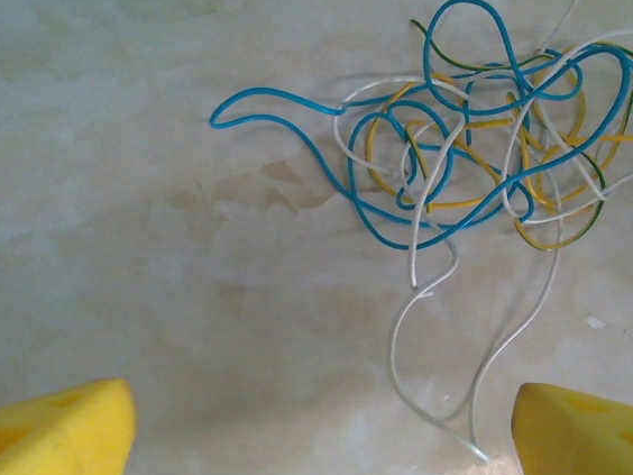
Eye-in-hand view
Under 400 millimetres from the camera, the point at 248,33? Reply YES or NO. YES
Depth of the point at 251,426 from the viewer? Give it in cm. Maybe 14.9 centimetres.
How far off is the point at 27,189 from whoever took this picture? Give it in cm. I'd estimate 14.9 centimetres.
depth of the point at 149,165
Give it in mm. 157 millimetres or so.
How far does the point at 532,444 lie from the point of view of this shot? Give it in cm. 8.6 centimetres.
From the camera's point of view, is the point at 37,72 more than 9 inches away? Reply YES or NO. NO
